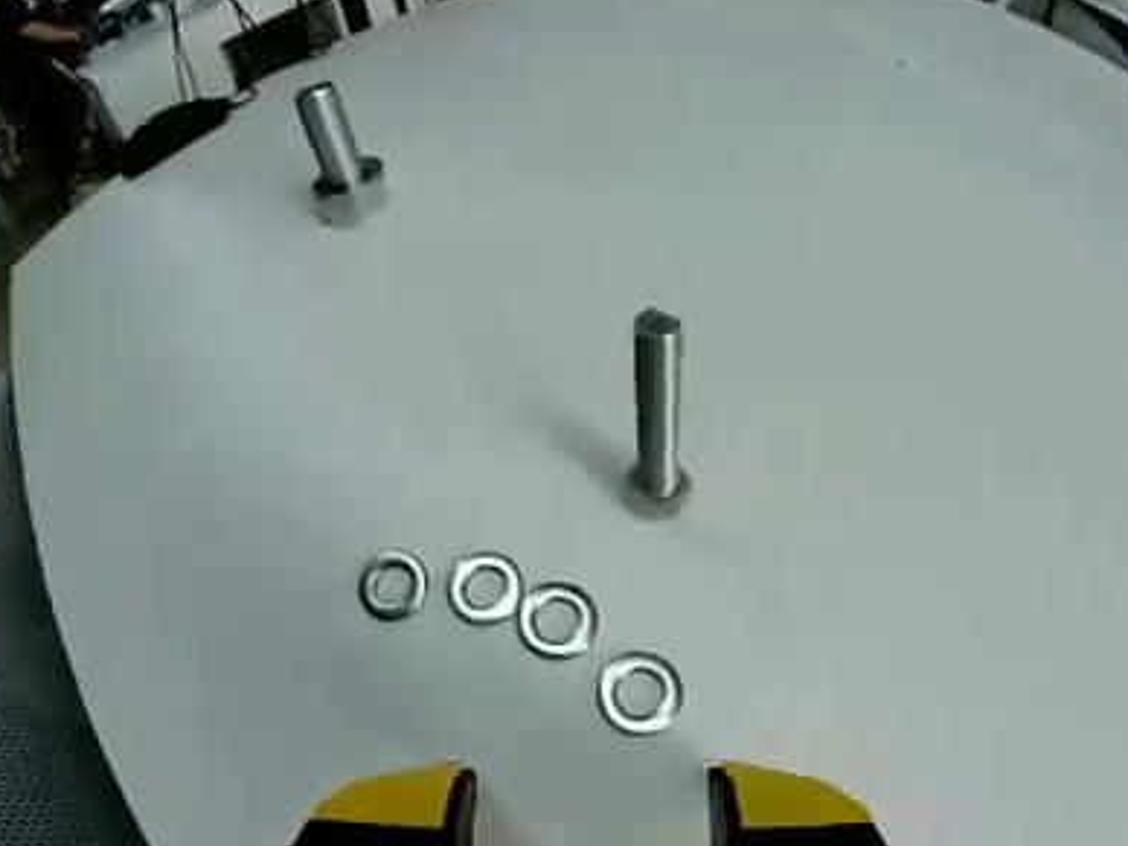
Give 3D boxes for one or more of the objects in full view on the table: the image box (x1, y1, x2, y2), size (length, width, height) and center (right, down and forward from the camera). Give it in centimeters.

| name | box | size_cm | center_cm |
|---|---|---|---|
| silver metal bolt | [628, 308, 692, 517] | [1.5, 1.0, 5.9] | [2.1, 0.1, 13.4] |

